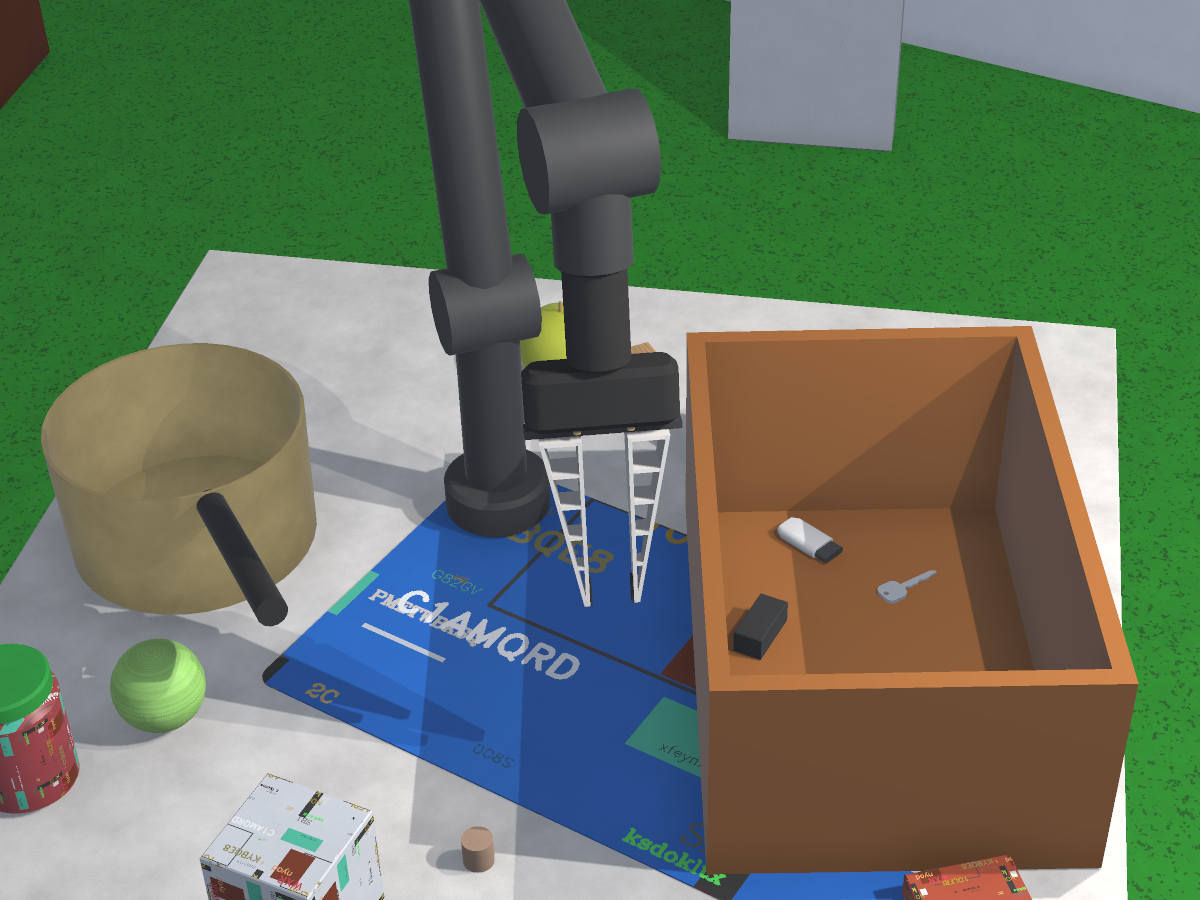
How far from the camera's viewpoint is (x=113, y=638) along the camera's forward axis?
1526 mm

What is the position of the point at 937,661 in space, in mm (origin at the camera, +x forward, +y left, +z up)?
(1481, -247, -155)

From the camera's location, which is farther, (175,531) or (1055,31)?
(1055,31)

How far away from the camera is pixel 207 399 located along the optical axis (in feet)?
5.437

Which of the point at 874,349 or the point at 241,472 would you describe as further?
the point at 241,472

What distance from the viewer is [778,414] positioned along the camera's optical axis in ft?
5.114

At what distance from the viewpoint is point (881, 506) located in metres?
1.616

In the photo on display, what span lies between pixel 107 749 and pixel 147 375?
33.7 centimetres

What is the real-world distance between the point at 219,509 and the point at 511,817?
1.009 ft

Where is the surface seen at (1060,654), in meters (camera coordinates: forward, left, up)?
(1.383, -0.315, -0.140)

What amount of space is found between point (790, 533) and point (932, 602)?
12.5cm

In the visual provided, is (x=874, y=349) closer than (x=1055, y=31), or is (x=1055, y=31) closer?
(x=874, y=349)

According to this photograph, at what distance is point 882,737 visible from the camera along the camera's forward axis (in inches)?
49.36

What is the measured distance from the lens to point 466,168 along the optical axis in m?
1.445

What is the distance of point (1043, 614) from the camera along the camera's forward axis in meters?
1.437

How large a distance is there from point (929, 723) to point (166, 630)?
604 mm

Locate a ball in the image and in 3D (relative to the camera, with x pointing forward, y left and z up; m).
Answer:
(158, 685), at (1.405, 0.307, -0.164)

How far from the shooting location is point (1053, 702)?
1.235m

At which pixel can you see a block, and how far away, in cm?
(760, 626), 148.5 cm
